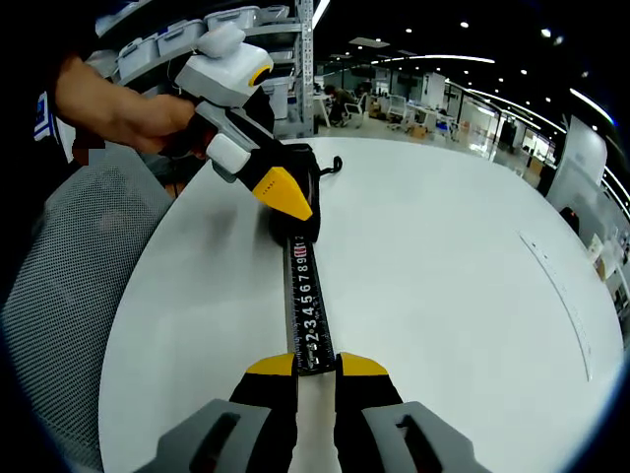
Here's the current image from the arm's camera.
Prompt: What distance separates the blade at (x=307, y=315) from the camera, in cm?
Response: 13.1 cm.

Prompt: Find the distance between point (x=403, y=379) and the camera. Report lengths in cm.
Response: 11.7 cm.

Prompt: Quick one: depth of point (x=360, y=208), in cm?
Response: 25.8 cm.

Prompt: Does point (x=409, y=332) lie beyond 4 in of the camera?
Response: Yes.

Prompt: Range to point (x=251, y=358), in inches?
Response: 5.1 in.

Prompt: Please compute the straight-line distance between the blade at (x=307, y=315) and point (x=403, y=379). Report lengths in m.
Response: 0.083 m.

